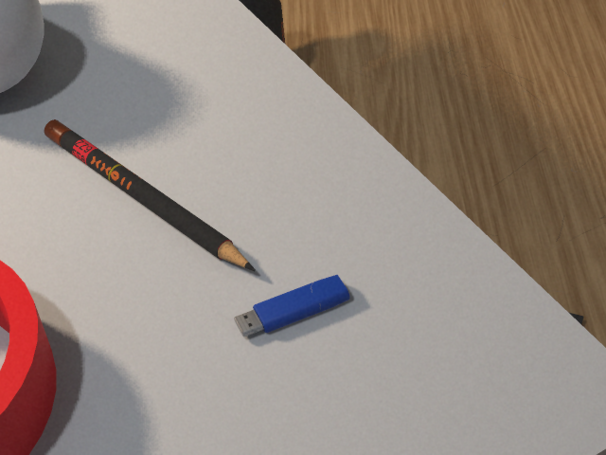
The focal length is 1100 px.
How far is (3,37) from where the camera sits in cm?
40.7

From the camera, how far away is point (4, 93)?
0.441m

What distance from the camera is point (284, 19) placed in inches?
35.02

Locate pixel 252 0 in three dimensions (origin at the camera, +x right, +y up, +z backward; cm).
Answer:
(-3.5, 15.8, -76.4)

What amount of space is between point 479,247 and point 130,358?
119mm

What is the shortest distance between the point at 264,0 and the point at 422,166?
0.160 metres

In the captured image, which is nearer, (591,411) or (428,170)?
(591,411)

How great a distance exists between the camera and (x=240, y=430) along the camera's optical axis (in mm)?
319

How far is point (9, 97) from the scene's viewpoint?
439 mm

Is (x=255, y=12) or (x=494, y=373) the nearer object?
(x=494, y=373)

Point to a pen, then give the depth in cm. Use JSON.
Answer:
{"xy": [146, 194], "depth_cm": 38.3}

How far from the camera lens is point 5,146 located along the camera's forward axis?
418 mm

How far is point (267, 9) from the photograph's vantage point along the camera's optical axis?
2.526 feet

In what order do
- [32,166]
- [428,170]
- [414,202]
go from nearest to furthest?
[414,202]
[32,166]
[428,170]

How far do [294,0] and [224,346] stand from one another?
60.9 centimetres

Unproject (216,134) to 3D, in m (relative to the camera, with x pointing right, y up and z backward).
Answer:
(-0.033, 0.035, -0.415)

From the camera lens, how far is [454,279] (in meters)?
0.355

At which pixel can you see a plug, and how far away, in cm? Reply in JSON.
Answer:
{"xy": [293, 306], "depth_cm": 34.5}

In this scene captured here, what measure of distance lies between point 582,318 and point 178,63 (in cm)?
31.3
